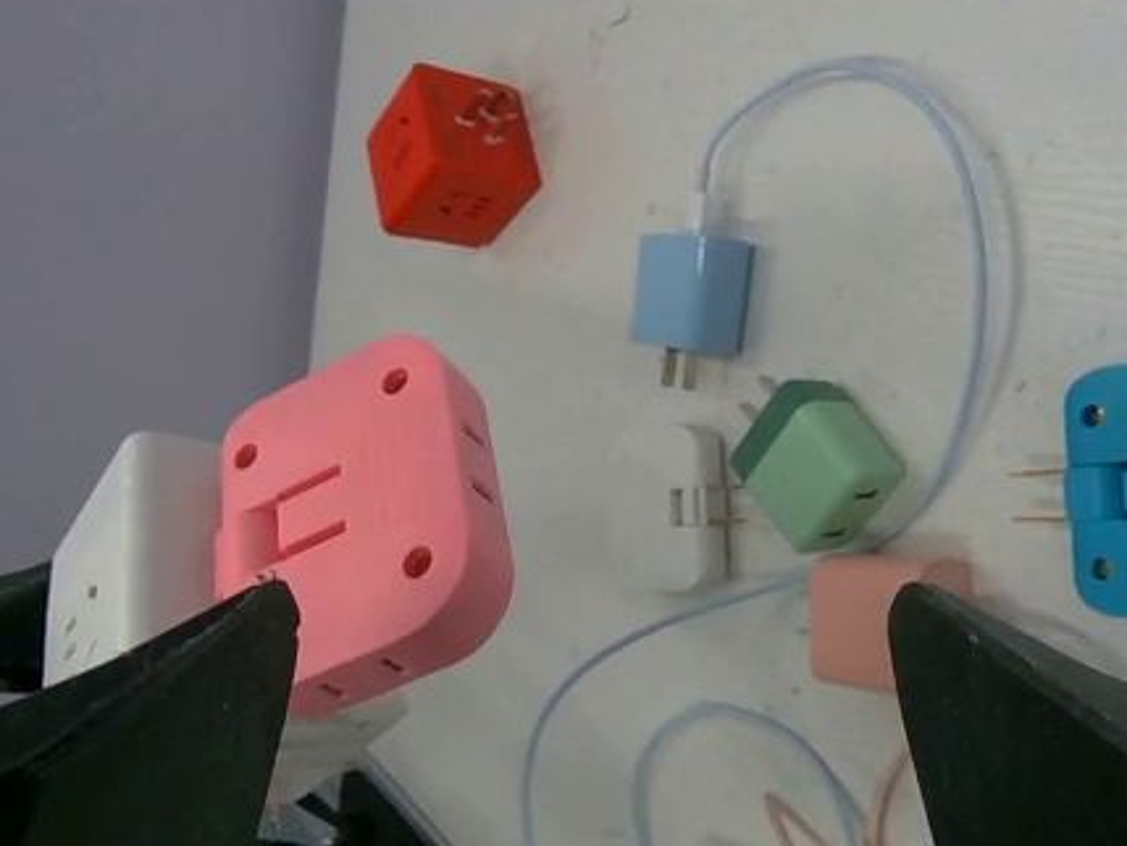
<question>To find the pink plug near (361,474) in a copy of this photo flipped top-to-bottom, should you look on the left or right?
A: left
B: right</question>
<answer>A</answer>
<question>A laser rangefinder at the camera fires one pulse that strikes both the pink plug and the orange block near (455,172). Does the reflection off the pink plug come back later?
A: no
B: yes</question>
<answer>A</answer>
